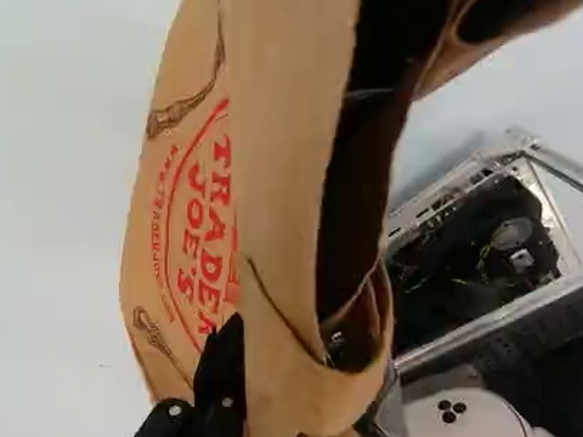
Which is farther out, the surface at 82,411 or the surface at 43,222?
the surface at 82,411
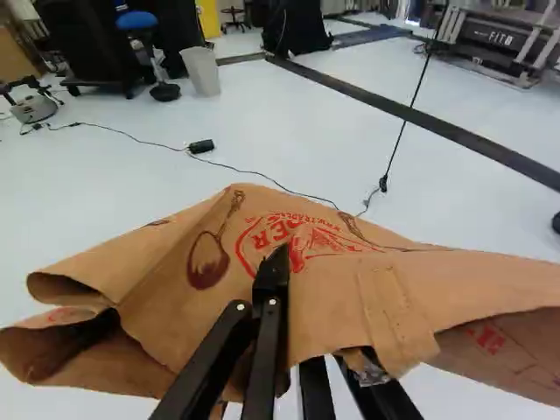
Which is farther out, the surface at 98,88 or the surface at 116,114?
the surface at 98,88
